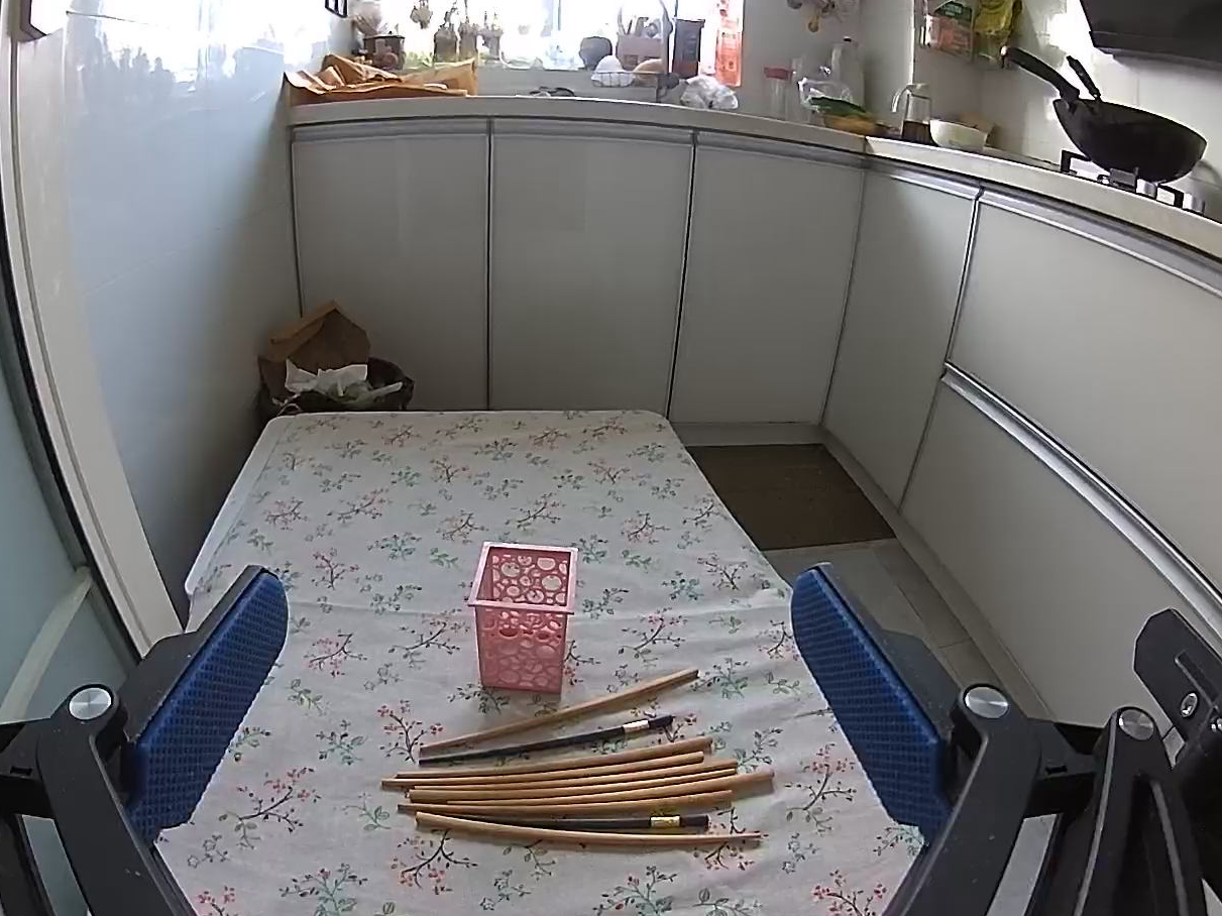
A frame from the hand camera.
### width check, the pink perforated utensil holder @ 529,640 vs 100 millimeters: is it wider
no

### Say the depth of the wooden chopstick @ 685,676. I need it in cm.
44.8 centimeters

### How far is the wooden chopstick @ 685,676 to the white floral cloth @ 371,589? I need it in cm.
28.3 centimeters

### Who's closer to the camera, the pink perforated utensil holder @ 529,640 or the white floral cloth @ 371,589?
the pink perforated utensil holder

